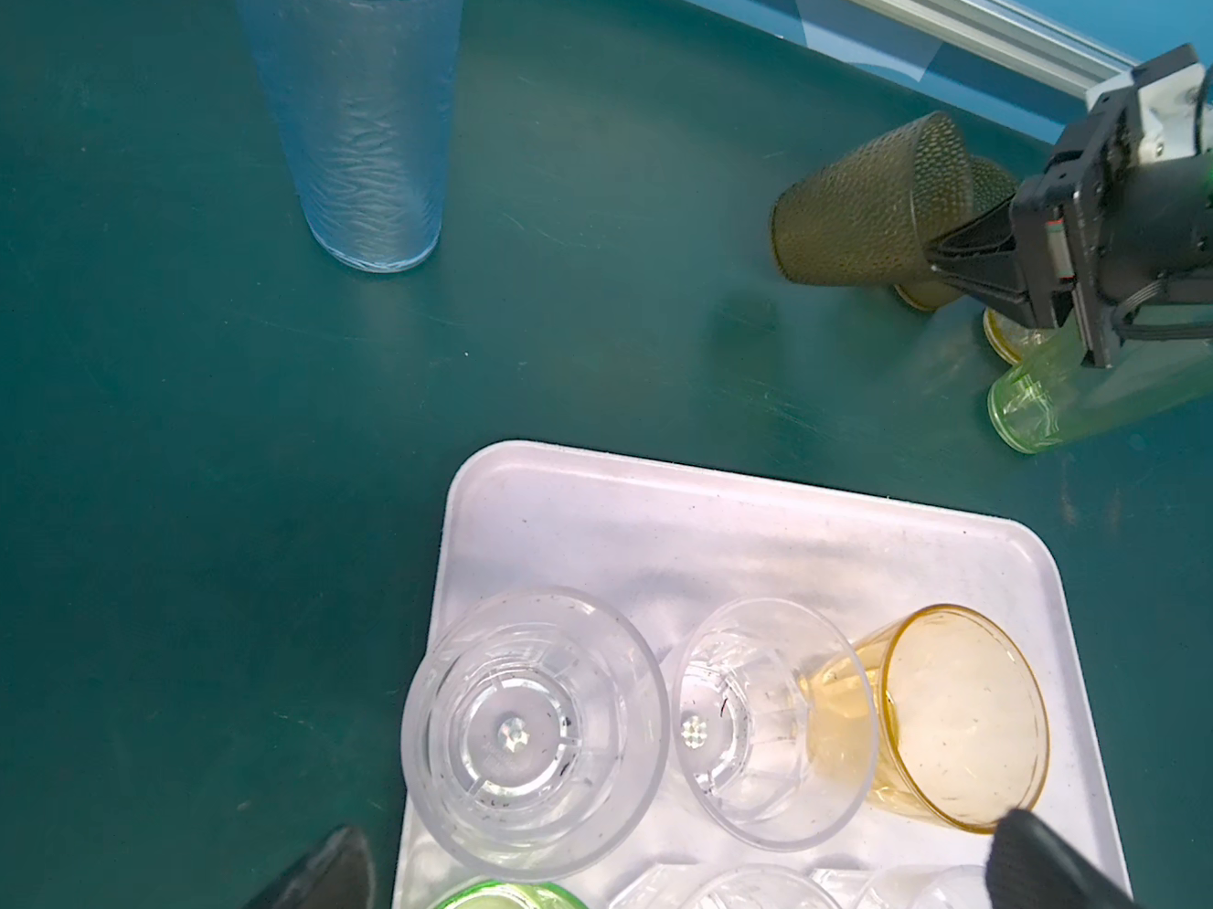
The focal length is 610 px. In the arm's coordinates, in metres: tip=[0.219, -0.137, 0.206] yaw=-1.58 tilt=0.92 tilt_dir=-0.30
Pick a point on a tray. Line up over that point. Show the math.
Tray: at (666, 538)
Where the gripper would land: (511, 807)
Offset right in the picture: about 0.069 m
Offset up in the picture: about 0.117 m
Picture right, in the arm's axes = (cos(yaw), sin(yaw)) = (cos(-1.58), sin(-1.58)) = (-0.009, -1.000)
Picture up, in the arm's axes = (-sin(yaw), cos(yaw)) = (1.000, -0.009)
Move = offset right * picture right + offset up * picture up = 0.069 * (-0.009, -1.000) + 0.117 * (1.000, -0.009) = (0.116, -0.070) m
Goal = tip + move = (0.219, -0.137) + (0.116, -0.070) = (0.335, -0.207) m
Length of the move = sqrt(0.116^2 + (-0.070)^2) = 0.135 m
Already lined up (within 0.02 m)? 0.135 >= 0.02, so no
